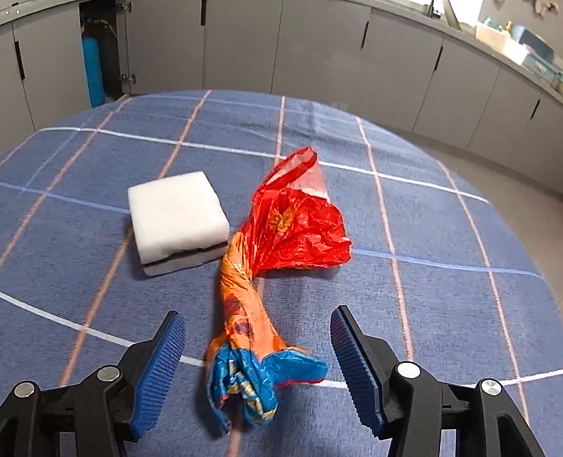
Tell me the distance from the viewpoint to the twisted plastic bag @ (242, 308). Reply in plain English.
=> Around 5.3 in.
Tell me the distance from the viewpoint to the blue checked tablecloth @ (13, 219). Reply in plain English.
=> Around 6.5 in.
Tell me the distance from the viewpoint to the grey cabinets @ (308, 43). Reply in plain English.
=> Around 52.5 in.
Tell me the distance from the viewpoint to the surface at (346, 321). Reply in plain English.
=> Around 4.0 in.
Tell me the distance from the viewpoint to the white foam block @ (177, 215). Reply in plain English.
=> Around 6.5 in.
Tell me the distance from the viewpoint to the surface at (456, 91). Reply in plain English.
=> Around 55.6 in.
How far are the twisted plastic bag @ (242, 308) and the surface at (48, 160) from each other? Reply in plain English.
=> About 9.2 in, straight-line.
